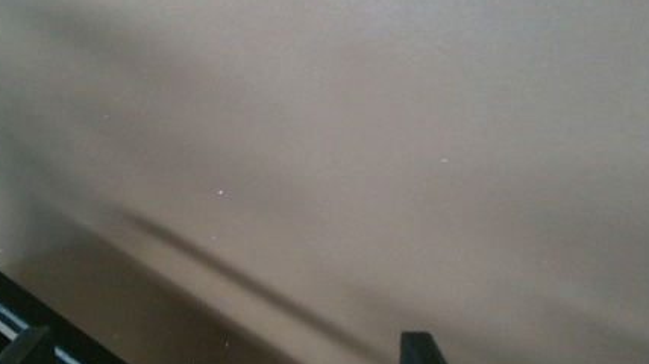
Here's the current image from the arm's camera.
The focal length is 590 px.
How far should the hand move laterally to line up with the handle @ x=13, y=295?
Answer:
Left: 80 millimeters
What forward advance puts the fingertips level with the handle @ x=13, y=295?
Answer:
43 millimeters
